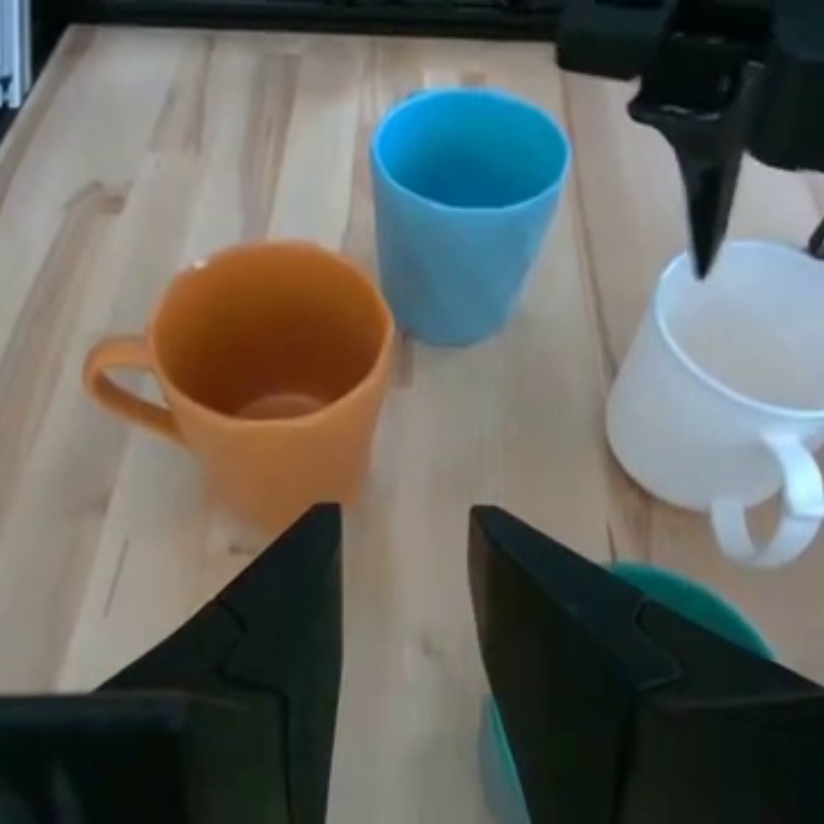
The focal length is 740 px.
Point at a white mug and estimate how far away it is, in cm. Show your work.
Pixel: (756, 365)
Edges: (694, 509), (806, 254)
Span in the image = √((806 - 694)² + (509 - 254)²) = 279 px
True span ≈ 11.1 cm
Distance = focal length · true span / span in the image = 740 · 11.1 / 279 = 29.4 cm
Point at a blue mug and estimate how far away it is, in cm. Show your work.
Pixel: (472, 149)
Edges: (470, 88), (470, 342)
Span in the image = 342 - 88 = 254 px
True span ≈ 12.0 cm
Distance = focal length · true span / span in the image = 740 · 12.0 / 254 = 35.0 cm
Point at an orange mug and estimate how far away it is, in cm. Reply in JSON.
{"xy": [262, 351], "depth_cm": 31.5}
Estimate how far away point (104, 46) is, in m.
0.54
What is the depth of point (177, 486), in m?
0.34
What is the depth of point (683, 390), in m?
0.27
